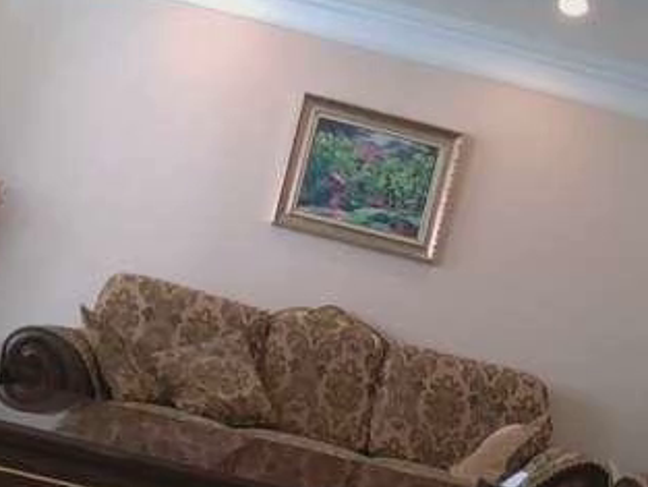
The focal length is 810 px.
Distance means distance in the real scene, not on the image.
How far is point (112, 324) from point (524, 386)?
1.807 metres

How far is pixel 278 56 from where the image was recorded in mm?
3996

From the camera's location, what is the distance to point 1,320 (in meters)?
3.770

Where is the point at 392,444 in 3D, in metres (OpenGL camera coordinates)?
(0.294, -0.862, -3.401)

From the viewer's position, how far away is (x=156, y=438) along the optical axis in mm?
1957

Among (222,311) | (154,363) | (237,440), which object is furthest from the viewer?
(222,311)

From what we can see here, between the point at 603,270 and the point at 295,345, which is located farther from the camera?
the point at 603,270

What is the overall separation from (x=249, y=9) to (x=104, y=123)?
87.2 centimetres

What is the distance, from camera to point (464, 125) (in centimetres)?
396.9

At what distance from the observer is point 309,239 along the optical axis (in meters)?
3.882

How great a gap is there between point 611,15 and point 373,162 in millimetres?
1210

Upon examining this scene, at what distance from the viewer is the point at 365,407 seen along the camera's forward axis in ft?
11.380

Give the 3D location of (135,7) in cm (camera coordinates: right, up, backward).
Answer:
(-88.5, 110.0, -401.4)

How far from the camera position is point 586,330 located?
3840mm

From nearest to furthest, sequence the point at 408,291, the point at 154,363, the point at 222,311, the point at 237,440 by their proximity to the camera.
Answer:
1. the point at 237,440
2. the point at 154,363
3. the point at 222,311
4. the point at 408,291

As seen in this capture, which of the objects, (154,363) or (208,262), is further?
(208,262)

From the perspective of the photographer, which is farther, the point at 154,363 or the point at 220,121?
the point at 220,121

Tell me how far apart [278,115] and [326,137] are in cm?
25.0

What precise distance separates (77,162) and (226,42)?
903mm

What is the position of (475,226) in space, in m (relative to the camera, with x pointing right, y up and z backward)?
(0.723, 0.072, -3.902)

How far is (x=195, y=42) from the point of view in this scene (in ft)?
13.113

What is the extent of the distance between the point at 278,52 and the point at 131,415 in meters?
2.194

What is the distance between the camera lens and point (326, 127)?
394.6 cm
